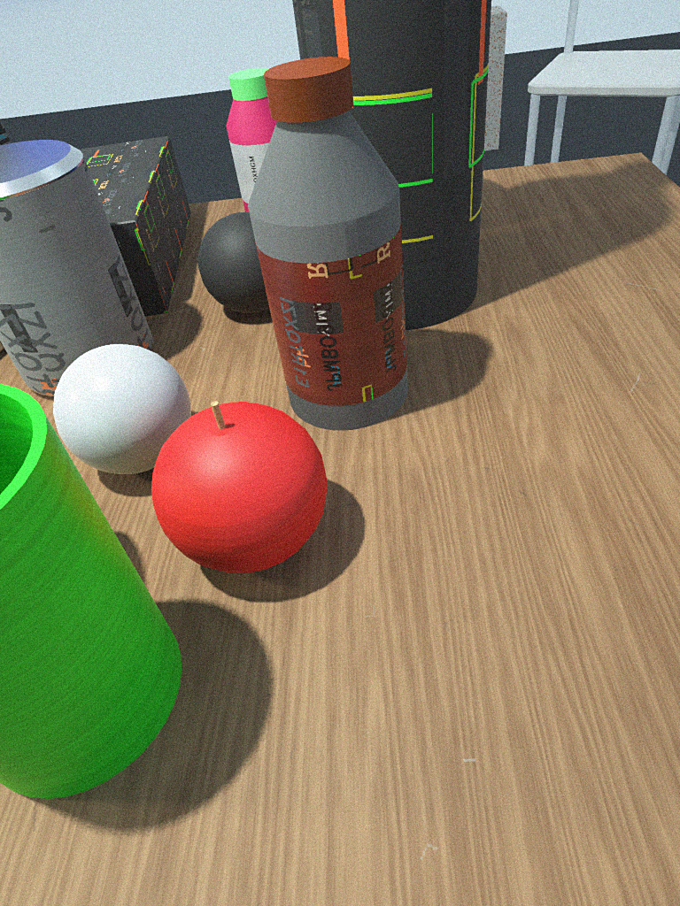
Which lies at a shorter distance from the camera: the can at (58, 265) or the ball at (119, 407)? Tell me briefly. The ball is nearer the lens.
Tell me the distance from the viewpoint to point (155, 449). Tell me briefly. The depth is 25.1 cm.
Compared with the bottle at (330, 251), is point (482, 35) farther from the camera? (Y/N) Y.
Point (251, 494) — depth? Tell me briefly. Estimated at 19.1 cm.
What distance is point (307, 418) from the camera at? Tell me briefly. Its depth is about 28.5 cm.
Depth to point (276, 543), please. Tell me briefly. Point (276, 543) sits about 20.0 cm away.
